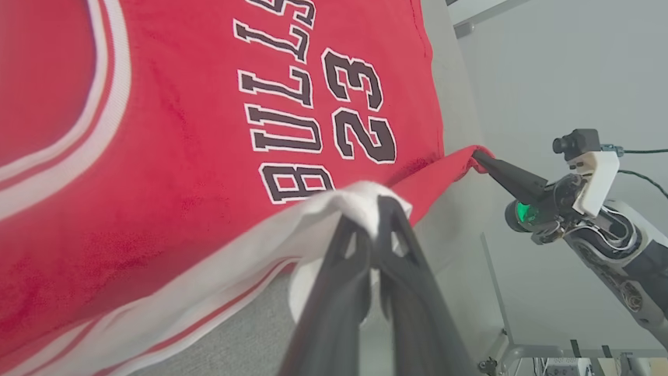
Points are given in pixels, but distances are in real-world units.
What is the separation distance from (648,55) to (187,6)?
119.0cm

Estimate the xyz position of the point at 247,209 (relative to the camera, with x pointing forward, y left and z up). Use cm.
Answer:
(22.1, 4.7, -1.1)

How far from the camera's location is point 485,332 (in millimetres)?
1276

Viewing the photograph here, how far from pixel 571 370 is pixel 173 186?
201.7 cm

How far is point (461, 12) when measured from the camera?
118.8 cm

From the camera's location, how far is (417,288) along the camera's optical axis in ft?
0.241

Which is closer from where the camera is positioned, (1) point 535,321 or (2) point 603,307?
(2) point 603,307

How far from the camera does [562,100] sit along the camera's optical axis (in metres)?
1.064

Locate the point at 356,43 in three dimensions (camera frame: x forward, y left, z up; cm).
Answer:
(33.2, -1.9, 12.7)

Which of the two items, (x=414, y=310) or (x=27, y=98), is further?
(x=27, y=98)

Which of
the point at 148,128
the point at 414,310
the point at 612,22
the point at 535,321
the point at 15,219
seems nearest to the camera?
the point at 414,310

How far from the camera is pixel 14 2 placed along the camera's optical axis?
0.480 ft

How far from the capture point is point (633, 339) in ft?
3.178

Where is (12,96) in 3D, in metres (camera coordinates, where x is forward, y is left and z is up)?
(0.145, 0.115, 0.033)

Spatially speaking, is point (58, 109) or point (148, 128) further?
point (148, 128)

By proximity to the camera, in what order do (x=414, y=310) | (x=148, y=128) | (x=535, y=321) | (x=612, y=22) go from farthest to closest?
(x=535, y=321), (x=612, y=22), (x=148, y=128), (x=414, y=310)

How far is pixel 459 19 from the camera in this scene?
1195 millimetres

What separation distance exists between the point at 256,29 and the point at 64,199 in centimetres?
14.3

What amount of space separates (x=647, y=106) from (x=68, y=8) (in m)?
1.242

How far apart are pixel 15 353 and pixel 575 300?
48.57 inches

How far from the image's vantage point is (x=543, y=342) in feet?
3.739

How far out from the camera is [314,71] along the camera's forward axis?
27.9 cm
